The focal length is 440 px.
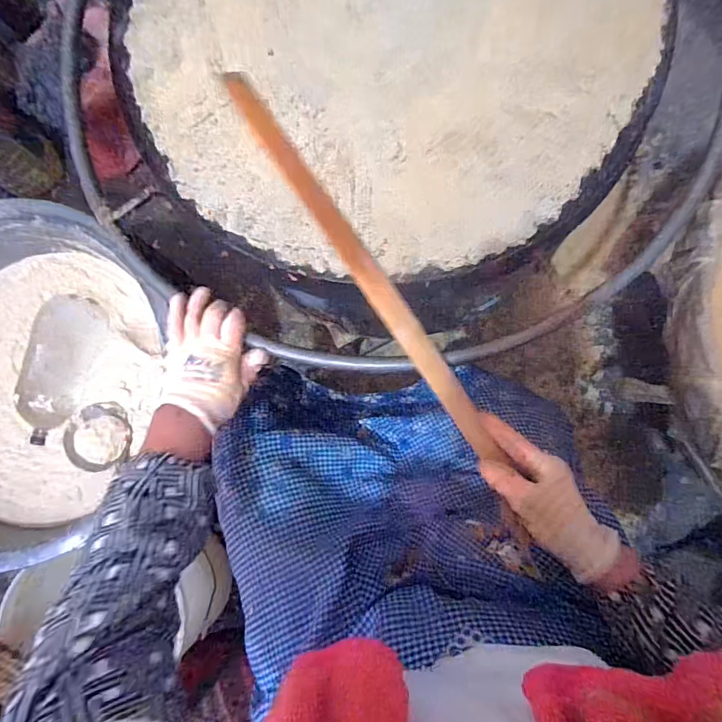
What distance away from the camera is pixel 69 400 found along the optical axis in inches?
29.78

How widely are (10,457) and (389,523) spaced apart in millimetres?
649

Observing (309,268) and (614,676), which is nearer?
(614,676)

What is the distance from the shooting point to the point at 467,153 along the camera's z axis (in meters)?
0.487

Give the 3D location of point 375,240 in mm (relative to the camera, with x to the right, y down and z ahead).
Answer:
(18, -129, 493)

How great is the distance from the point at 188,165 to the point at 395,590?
0.522 m

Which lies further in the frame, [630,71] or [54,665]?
[630,71]

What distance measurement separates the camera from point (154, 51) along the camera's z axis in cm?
55.4

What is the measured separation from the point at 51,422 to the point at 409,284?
2.111 ft

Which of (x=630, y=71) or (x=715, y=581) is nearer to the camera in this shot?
(x=630, y=71)

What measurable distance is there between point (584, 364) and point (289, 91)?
78.2cm

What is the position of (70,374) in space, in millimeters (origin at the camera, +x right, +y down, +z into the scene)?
(-474, 26, 760)

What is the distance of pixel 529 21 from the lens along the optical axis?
506 millimetres

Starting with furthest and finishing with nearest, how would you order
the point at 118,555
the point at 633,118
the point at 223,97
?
the point at 223,97, the point at 633,118, the point at 118,555

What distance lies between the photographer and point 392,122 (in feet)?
1.667

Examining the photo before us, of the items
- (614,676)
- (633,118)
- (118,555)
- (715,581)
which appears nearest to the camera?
(614,676)

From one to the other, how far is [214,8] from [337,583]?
0.676 metres

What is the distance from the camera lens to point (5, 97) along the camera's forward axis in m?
1.042

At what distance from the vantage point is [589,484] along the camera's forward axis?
0.931m

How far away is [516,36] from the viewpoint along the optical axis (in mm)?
504

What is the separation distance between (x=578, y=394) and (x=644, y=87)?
24.33 inches

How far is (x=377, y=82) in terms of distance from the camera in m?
0.523

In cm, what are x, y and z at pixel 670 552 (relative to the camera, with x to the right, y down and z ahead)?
(64.7, 40.0, 86.4)
